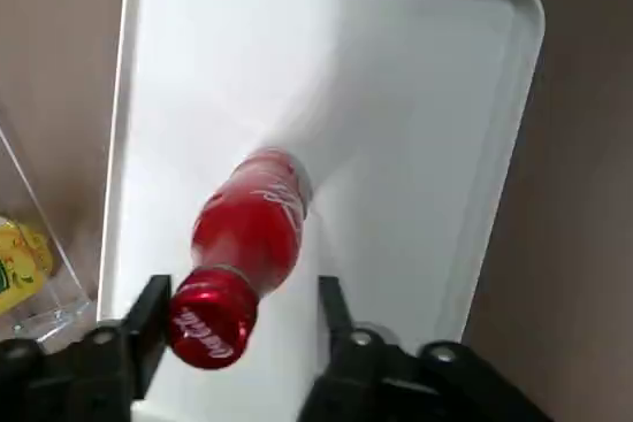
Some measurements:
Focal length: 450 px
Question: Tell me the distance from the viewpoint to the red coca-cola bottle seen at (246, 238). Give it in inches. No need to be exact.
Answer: 7 in

